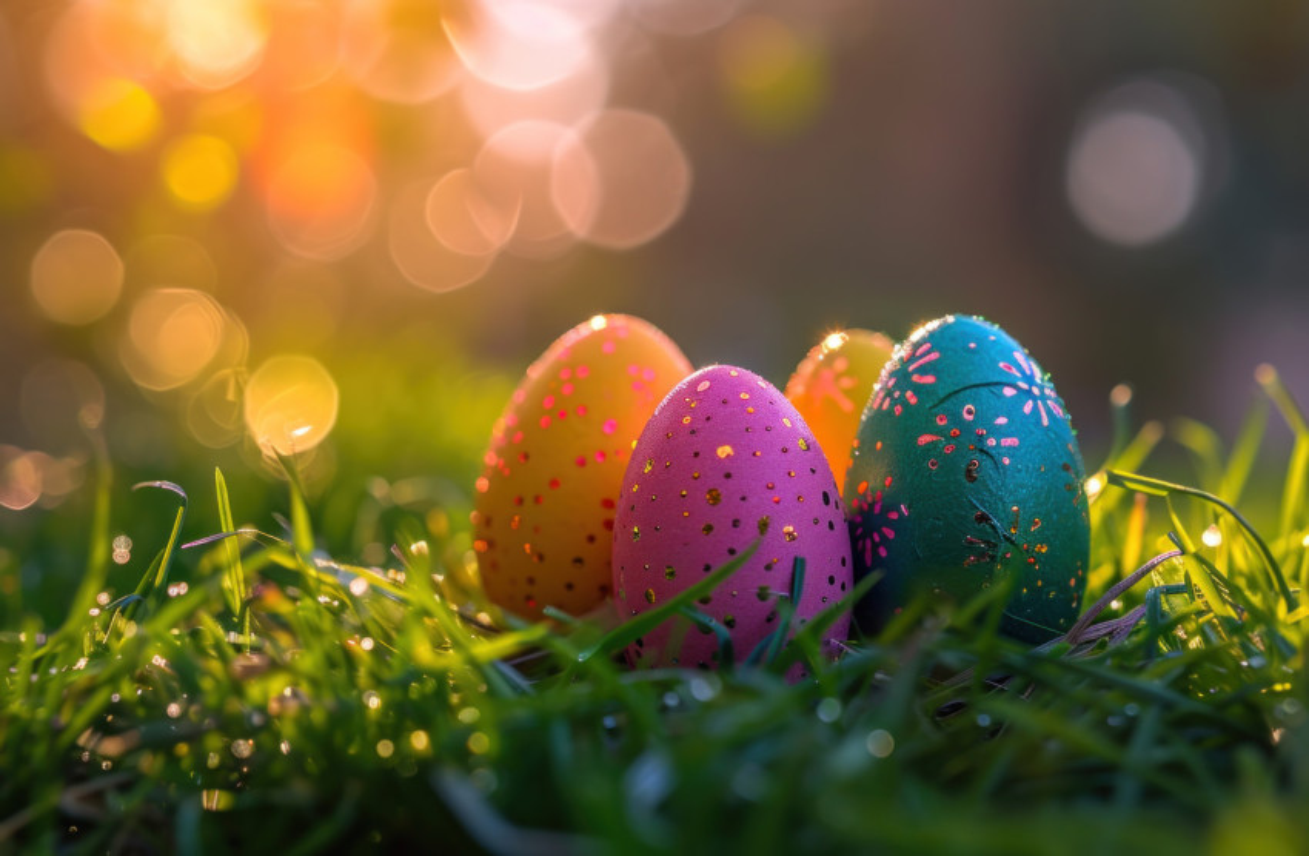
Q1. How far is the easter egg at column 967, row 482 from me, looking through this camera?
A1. around 24.7 centimeters

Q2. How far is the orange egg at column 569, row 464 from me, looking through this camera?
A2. around 27.4 centimeters

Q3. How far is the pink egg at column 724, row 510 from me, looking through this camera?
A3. around 24.2 centimeters

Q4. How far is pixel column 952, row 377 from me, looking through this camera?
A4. around 25.2 centimeters

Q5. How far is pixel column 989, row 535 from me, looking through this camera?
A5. around 24.7 centimeters

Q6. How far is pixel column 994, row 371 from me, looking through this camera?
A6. around 25.3 centimeters

